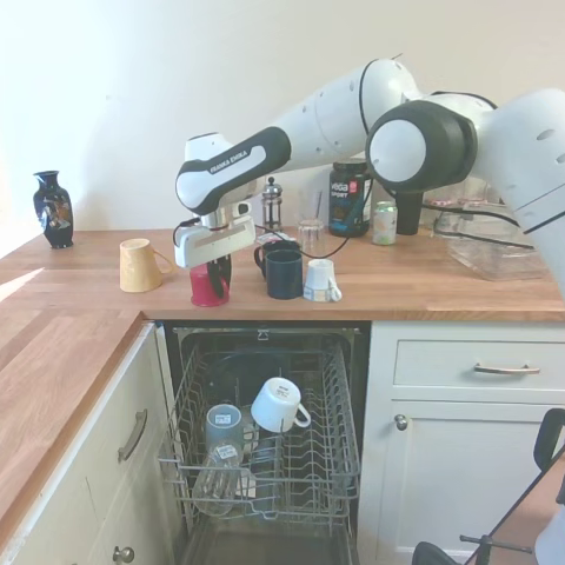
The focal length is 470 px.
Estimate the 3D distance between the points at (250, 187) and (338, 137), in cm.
23.8
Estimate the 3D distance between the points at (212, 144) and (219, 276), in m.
0.28
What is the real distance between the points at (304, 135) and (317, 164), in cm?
5.4
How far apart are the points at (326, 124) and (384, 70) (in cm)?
9.7
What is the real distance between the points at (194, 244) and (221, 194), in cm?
19.4
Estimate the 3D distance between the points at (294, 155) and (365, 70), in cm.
14.6
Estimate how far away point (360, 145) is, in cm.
65.9
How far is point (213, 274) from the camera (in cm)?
103.5
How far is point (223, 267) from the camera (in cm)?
103.7
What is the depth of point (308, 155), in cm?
69.5
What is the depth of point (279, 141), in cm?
68.8
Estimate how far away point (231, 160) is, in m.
0.75
